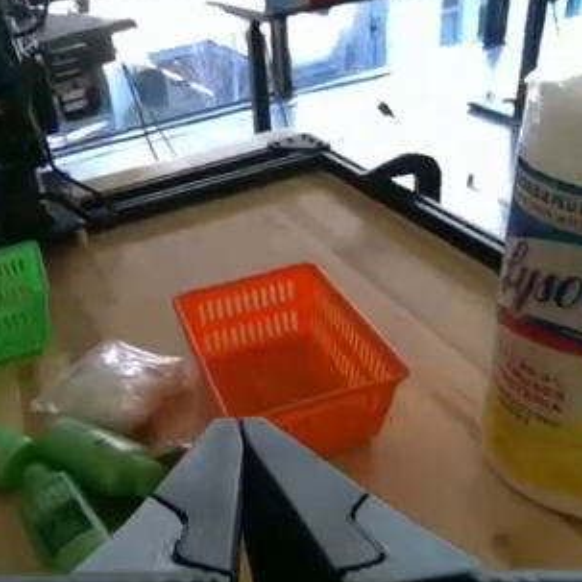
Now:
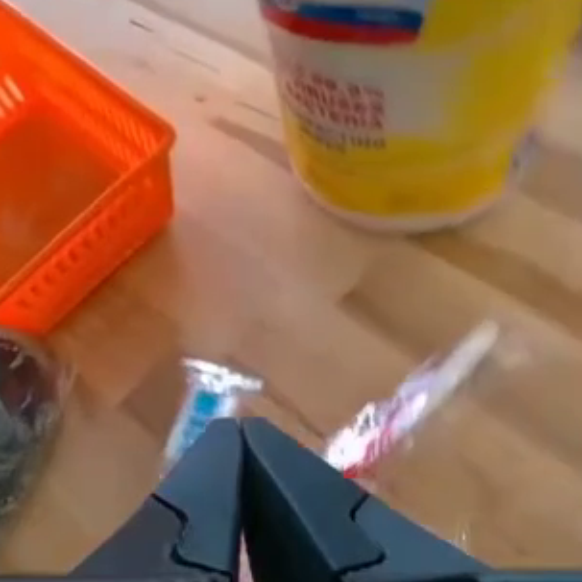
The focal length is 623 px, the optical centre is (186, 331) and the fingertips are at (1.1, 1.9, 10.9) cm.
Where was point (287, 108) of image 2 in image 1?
[493, 386]
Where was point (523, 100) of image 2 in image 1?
out of view
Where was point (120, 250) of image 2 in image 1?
[328, 442]
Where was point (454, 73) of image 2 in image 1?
out of view
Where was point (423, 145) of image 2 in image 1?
out of view
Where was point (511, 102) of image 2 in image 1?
out of view
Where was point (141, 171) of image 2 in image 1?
[376, 386]
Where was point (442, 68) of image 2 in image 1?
out of view
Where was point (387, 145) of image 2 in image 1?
[561, 426]
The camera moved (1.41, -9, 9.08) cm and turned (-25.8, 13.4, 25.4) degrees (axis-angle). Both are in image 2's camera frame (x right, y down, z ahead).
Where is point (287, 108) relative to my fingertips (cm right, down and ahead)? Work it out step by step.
Match in image 1: (493, 386)
Lens distortion: small
Corrected for the turn = (493, 386) rotated by (25.8, -13.4, -25.4) degrees = (283, -3)
Shift in y = -3 - 108 = -111 px
Pixels from centre = -3 - 331 = -334 px
Depth = (focal length * move down - pixels from centre * move ahead) / shift = (623 * (-9) - (-334) * 9.08) / (-111) = (-5607 - (-3032.72)) / (-111) = -2574.28 / (-111) = 23.2 cm
Right of the camera = (x - centre x) * depth / focal length = (287 - 186) * 23.2 / 623 = 3.8 cm
Down from the camera = (y - centre y) * depth / focal length = (108 - 331) * 23.2 / 623 = -8.3 cm
From the fingertips = (right, down, depth) - fingertips = (3.8, -8.3, 23.2) - (1.1, 1.9, 10.9) = (2.7, -10.2, 12.3) cm
If I closed now, would that point be between the fingertips? no
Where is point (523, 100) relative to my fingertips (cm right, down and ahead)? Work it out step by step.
Match in image 1: out of view, so can't triangulate
Estimated depth: about 19.5 cm
Right of the camera: about 10.7 cm
Down from the camera: about -7.3 cm
From the fingertips = (right, down, depth) - fingertips = (10.7, -7.3, 19.5) - (1.1, 1.9, 10.9) = (9.6, -9.2, 8.6) cm
If I closed now, would that point be between the fingertips? no
